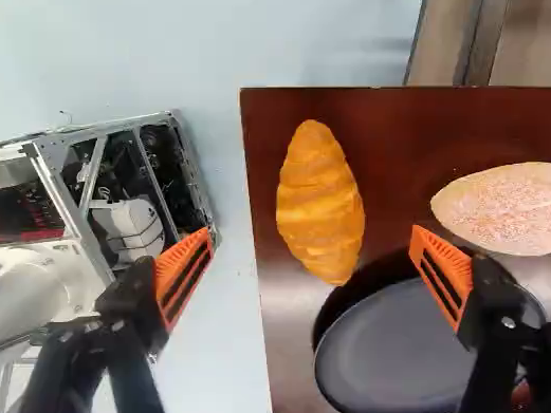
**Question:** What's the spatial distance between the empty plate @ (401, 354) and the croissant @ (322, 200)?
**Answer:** The segment joining the empty plate @ (401, 354) and the croissant @ (322, 200) has a length of 236 mm.

